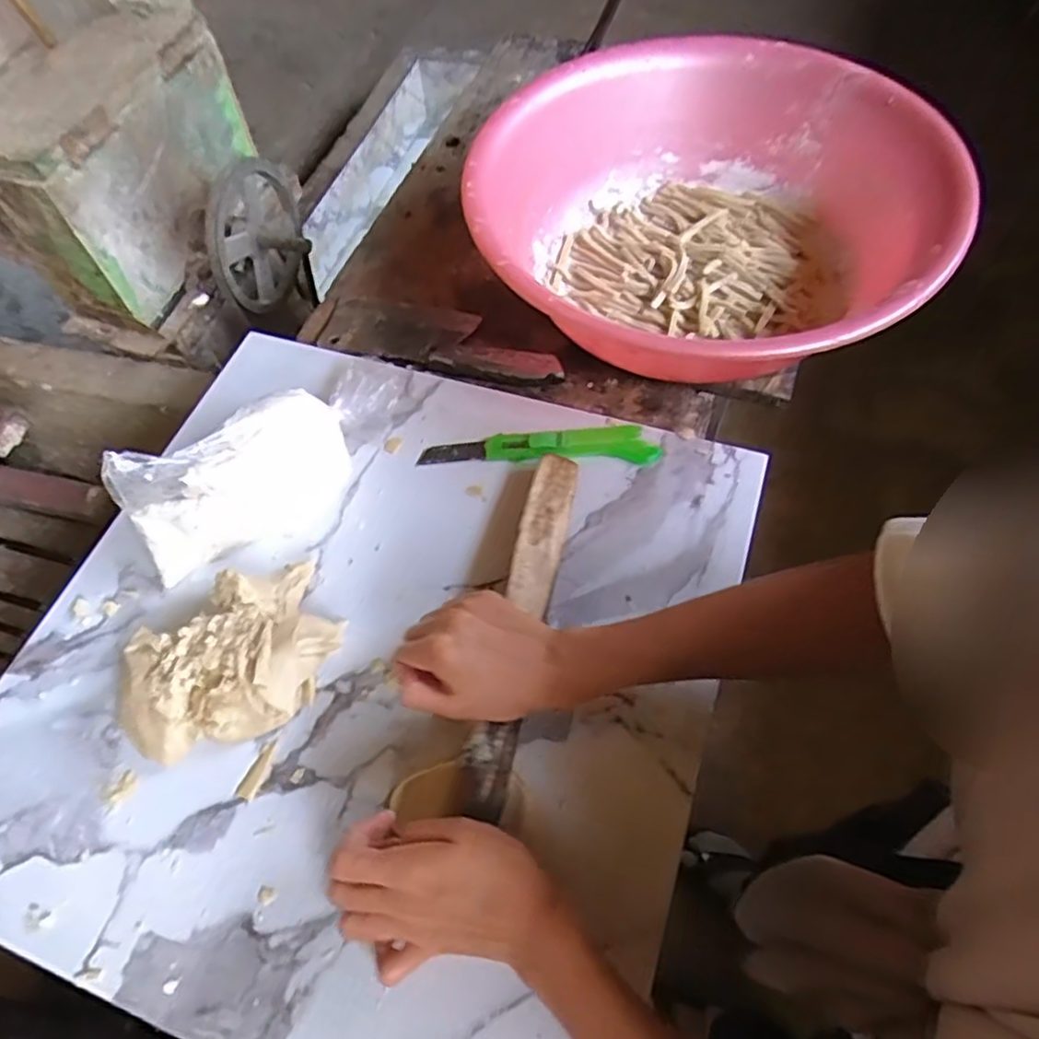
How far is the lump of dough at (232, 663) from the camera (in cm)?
46.5
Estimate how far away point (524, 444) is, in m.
0.550
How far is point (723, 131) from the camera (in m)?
0.540
